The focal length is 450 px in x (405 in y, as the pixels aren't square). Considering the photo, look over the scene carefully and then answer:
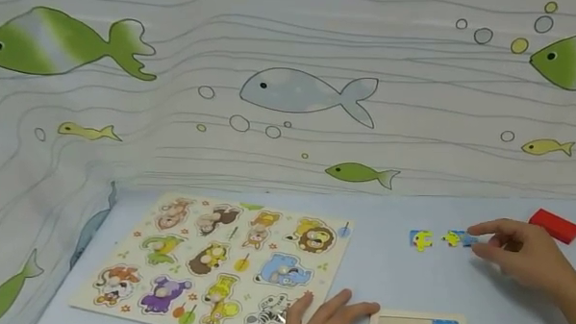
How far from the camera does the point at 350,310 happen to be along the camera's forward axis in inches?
18.33

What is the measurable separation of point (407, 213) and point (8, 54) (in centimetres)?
48.4

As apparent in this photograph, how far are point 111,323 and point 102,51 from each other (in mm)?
332

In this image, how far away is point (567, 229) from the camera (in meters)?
0.546

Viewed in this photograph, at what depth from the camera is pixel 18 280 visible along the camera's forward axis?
1.680ft

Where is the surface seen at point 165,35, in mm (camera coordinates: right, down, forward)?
(-125, -145, 539)

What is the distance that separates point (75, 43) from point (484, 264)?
532 mm

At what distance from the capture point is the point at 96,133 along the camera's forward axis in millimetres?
596

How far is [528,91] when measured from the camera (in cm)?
51.7

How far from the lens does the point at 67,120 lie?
0.597 m

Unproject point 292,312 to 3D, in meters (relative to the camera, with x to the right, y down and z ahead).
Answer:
(0.003, 0.184, 0.483)

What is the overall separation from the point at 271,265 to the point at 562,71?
428 millimetres

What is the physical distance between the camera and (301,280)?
539 millimetres

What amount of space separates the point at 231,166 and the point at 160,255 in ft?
0.550

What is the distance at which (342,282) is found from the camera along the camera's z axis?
0.530 meters

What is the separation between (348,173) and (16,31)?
39.5 centimetres

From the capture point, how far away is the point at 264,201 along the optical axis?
66.5cm

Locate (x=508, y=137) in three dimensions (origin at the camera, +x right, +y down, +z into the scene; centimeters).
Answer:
(28.3, -3.7, 55.6)
